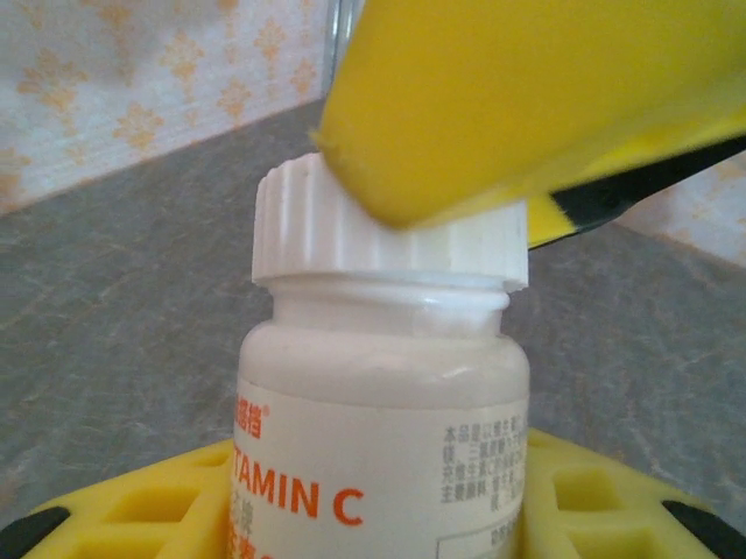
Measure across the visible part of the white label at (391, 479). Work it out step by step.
Physical size ≈ 3.9 cm
Opposite edges: (232, 469), (523, 488)
Apparent size = √((523 - 232)² + (488 - 469)²) = 292 px
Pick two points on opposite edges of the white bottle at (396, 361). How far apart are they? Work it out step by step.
Physical size ≈ 3.9 cm
Opposite edges: (242, 353), (527, 369)
Apparent size = √((527 - 242)² + (369 - 353)²) = 285 px
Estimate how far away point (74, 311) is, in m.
0.343
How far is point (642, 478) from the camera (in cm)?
6.4
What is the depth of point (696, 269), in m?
0.521
